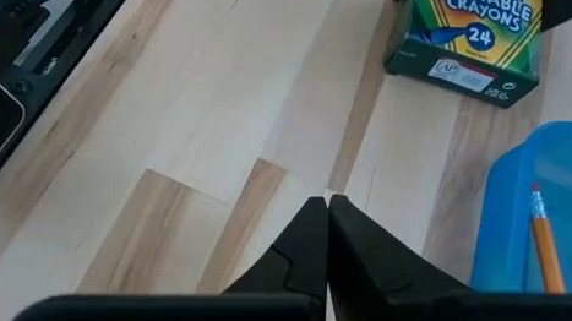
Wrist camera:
Let me know the depth of the spot at pixel x=77, y=3. (in meters) Answer in a sentence. From where the picture was taken, the spot at pixel x=77, y=3 is about 0.195 metres away.
Is the spot at pixel x=124, y=132 at less than 0.08 metres from the camera? no
What's the distance to the spot at pixel x=69, y=20 from the camera position in meters? Answer in a sentence. Looking through the camera, the spot at pixel x=69, y=20 is about 0.191 metres away.
what is distance of the spot at pixel x=161, y=18 to the camera
(in meters) Answer in a sentence. The z-distance from the camera to the spot at pixel x=161, y=18 is 0.202 metres.
Find the distance between the spot at pixel x=491, y=91 and the camera. (in meters) Answer in a sentence. Seen from the camera, the spot at pixel x=491, y=91 lies at a depth of 0.204 metres.
depth from camera for the spot at pixel x=442, y=64
(in meters) Answer in a sentence. The spot at pixel x=442, y=64 has a depth from the camera of 0.196 metres.
What's the distance to the spot at pixel x=548, y=4 from the camera position in meters? Answer in a sentence. The distance from the camera to the spot at pixel x=548, y=4 is 0.205 metres.
